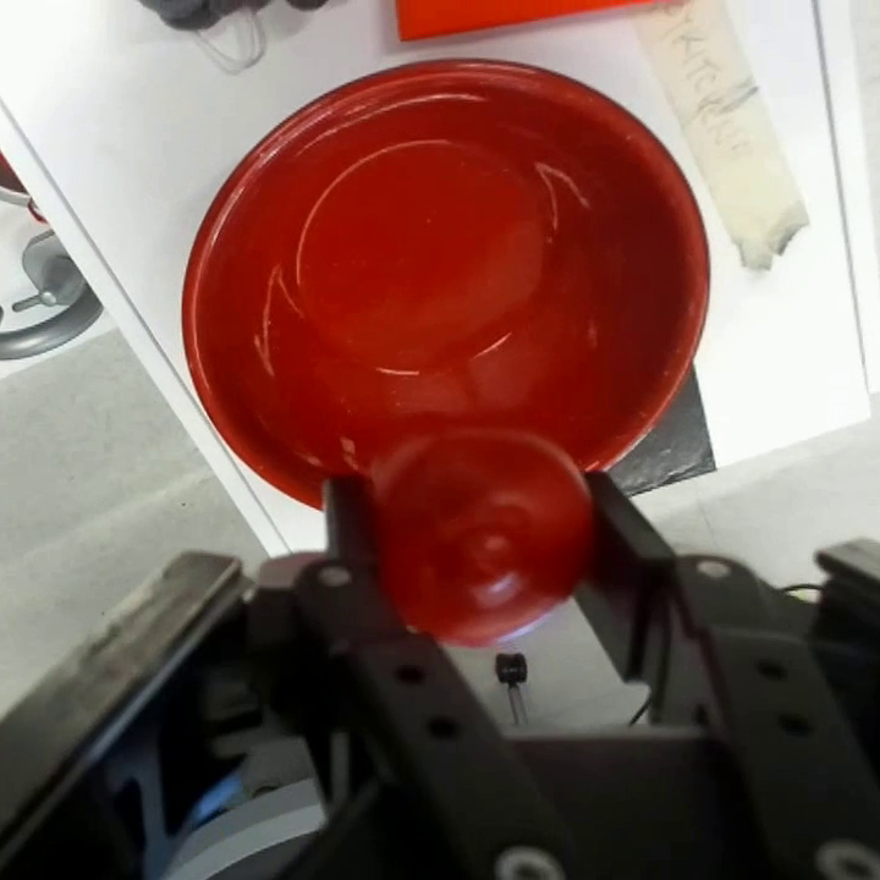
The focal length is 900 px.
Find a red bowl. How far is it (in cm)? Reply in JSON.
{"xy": [446, 282], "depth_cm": 31.9}
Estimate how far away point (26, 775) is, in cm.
8.8
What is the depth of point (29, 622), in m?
1.605
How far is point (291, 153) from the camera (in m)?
0.252
